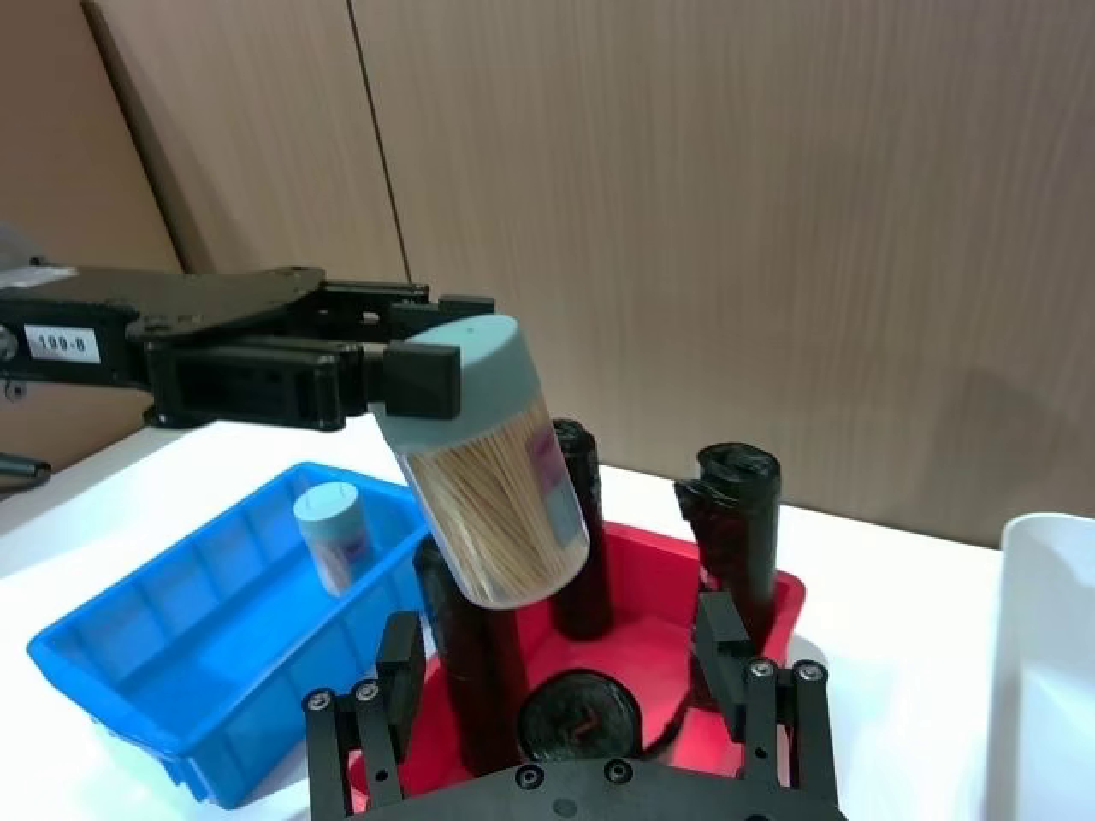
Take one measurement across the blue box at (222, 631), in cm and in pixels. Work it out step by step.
Physical span ≈ 24.6 cm
Edges: (122, 736), (370, 478)
Apparent span = √((370 - 122)² + (736 - 478)²) = 358 px
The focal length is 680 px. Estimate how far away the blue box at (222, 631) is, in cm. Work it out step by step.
Distance from the camera = focal length × physical span / apparent span = 680 × 24.6 / 358 = 46.7 cm
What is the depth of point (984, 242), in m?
0.425
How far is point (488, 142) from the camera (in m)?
0.575
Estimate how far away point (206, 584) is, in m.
0.532
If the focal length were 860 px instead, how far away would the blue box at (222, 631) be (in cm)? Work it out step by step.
Distance from the camera = focal length × physical span / apparent span = 860 × 24.6 / 358 = 59.1 cm
